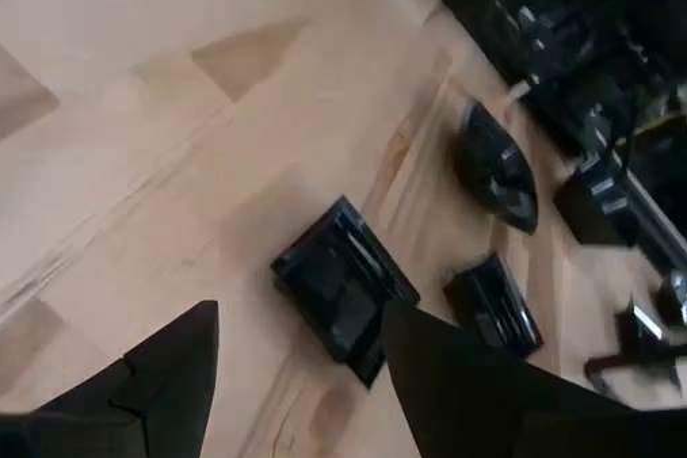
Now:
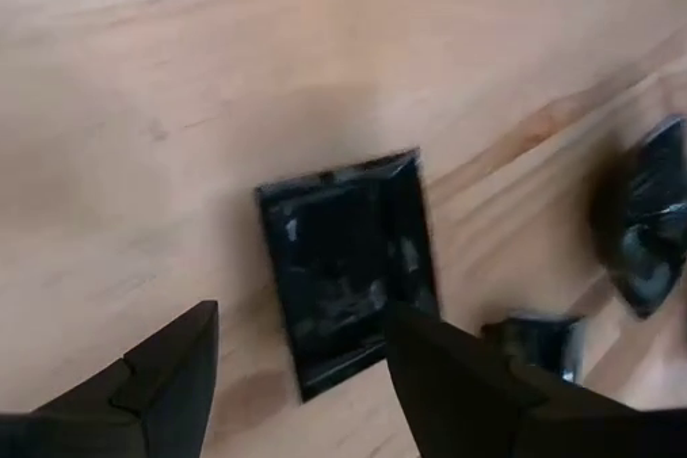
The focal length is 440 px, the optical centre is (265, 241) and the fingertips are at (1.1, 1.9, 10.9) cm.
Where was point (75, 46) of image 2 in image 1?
[121, 231]
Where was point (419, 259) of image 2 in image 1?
[381, 264]
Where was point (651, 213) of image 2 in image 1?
[495, 163]
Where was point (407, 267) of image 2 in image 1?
[378, 273]
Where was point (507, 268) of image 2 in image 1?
[436, 241]
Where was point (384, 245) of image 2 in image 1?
[357, 265]
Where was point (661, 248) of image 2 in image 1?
[514, 181]
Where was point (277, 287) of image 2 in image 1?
[310, 323]
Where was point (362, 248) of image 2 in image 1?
[347, 273]
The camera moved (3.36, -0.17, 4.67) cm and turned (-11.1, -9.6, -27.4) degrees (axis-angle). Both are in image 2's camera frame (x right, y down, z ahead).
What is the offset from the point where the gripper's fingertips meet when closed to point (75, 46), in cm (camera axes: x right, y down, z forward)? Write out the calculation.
Same point in image 1: (121, 231)
Lens distortion: small
Corrected for the turn = (121, 231) rotated by (11.1, 9.6, 27.4) degrees = (233, 101)
Shift in x = 233 - 75 = 158 px
Pixels from centre = 233 - 265 = -32 px
Depth = (focal length * move right - pixels from centre * move ahead) / shift = (440 * 3.36 - (-32) * 4.67) / 158 = (1478.4 - (-149.44)) / 158 = 1627.84 / 158 = 10.3 cm
Right of the camera = (x - centre x) * depth / focal length = (75 - 265) * 10.3 / 440 = -4.4 cm
Down from the camera = (y - centre y) * depth / focal length = (46 - 241) * 10.3 / 440 = -4.6 cm
Offset = (right, down, depth) - fingertips = (-4.4, -4.6, 10.3) - (1.1, 1.9, 10.9) = (-5.5, -6.5, -0.6) cm
Between the fingers? no
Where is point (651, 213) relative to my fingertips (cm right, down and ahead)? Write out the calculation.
Same point in image 1: (495, 163)
Lens distortion: small, but the point shifts too little to triangulate reliably
Depth by eye ≈ 21.6 cm
Right of the camera ≈ 19.2 cm
Down from the camera ≈ -1.4 cm
Offset = (right, down, depth) - fingertips = (19.2, -1.4, 21.6) - (1.1, 1.9, 10.9) = (18.1, -3.3, 10.7) cm
Between the fingers? no
